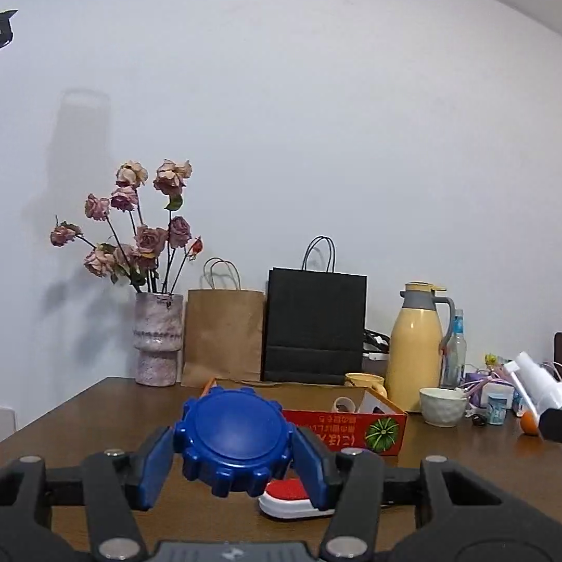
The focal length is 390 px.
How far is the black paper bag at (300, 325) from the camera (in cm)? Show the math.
True span ≈ 26.3 cm
Edge pixels: (263, 324), (364, 328)
Apparent span = √((364 − 263)² + (328 − 324)²) = 101 px
Distance = focal length × true span / apparent span = 390 × 26.3 / 101 = 101.6 cm
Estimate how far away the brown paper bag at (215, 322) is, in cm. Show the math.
True span ≈ 20.8 cm
Edge pixels: (185, 321), (262, 326)
Apparent span = √((262 − 185)² + (326 − 321)²) = 77 px
Distance = focal length × true span / apparent span = 390 × 20.8 / 77 = 105.4 cm
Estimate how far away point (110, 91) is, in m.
1.021
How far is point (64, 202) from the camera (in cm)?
105.3
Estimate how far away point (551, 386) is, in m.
0.176
